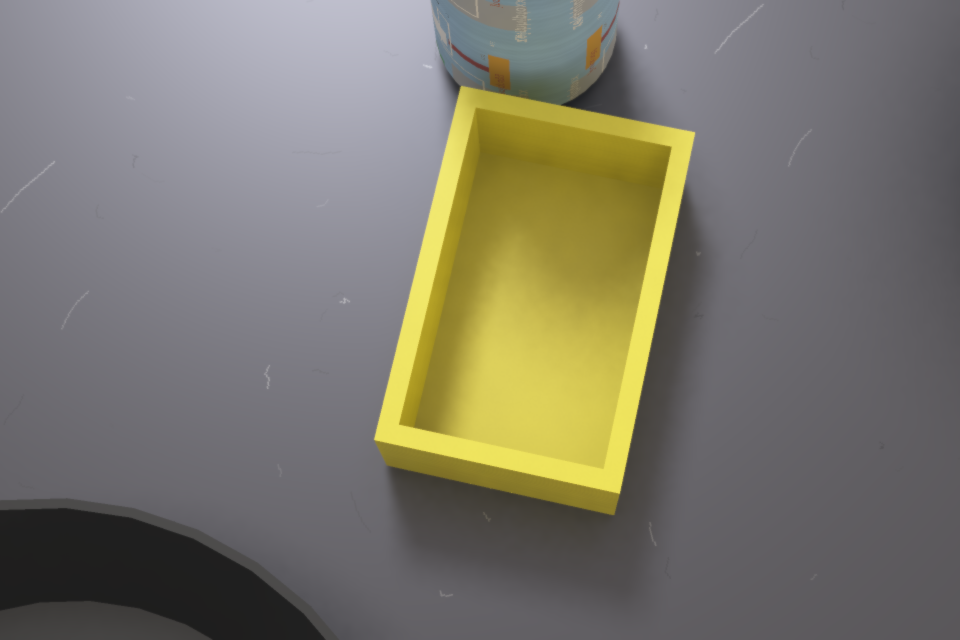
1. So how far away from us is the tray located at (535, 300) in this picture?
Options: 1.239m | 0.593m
0.593m
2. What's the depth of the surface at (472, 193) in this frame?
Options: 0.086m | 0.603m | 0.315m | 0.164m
0.603m
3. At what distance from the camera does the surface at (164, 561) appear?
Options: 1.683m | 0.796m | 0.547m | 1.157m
0.547m
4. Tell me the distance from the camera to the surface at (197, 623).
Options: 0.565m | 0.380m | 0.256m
0.565m
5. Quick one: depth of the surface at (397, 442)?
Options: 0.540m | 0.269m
0.540m
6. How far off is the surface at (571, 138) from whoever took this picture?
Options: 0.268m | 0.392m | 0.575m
0.575m
